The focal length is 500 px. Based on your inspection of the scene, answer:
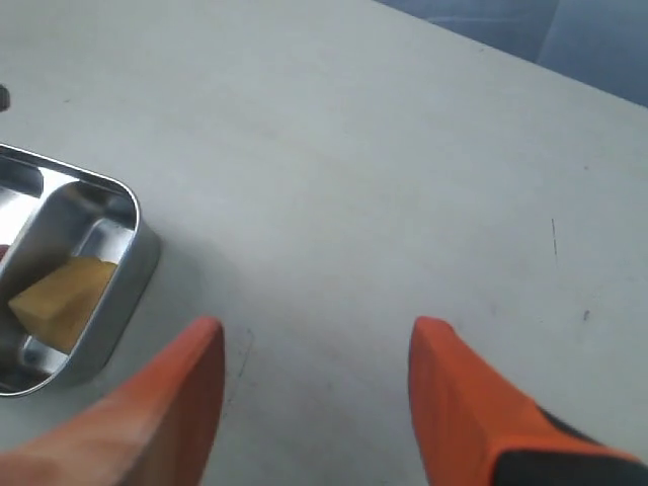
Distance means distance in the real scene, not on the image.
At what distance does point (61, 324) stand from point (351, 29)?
337 millimetres

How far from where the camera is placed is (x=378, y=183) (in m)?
0.391

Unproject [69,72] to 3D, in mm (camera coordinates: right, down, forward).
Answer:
(-239, -141, 475)

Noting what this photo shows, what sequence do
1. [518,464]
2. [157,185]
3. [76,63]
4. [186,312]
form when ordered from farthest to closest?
[76,63] > [157,185] > [186,312] > [518,464]

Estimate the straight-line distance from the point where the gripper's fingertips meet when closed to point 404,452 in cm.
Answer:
22.9

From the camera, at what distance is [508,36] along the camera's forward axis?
0.475 m

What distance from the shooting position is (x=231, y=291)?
0.370m

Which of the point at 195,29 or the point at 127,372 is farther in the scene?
the point at 195,29

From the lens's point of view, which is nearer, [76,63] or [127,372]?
[127,372]

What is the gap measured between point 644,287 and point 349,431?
0.714 feet

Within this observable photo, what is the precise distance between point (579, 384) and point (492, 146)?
180 millimetres

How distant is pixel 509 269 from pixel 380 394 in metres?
0.125

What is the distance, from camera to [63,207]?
13.63 inches

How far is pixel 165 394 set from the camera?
0.265 ft

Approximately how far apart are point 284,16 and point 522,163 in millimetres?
258

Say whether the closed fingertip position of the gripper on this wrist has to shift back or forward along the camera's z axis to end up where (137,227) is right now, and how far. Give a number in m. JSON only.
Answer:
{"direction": "forward", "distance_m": 0.199}

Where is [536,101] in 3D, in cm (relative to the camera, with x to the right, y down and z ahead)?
(17.1, -9.6, 40.3)

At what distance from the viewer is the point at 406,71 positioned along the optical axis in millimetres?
432

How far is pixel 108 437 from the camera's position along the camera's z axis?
0.224 feet

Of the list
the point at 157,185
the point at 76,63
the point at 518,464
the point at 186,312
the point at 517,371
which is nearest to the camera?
the point at 518,464

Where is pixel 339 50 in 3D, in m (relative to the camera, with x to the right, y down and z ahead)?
(0.015, -0.154, 0.450)

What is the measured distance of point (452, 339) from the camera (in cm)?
10.4

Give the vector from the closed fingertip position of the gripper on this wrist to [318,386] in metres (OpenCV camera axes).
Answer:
(-0.002, 0.079, 0.215)

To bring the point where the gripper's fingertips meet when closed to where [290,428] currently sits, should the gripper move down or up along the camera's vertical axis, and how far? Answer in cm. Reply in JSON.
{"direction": "down", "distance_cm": 10.3}

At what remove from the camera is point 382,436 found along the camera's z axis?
0.318 metres

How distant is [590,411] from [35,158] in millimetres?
394

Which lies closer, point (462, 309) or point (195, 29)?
point (462, 309)
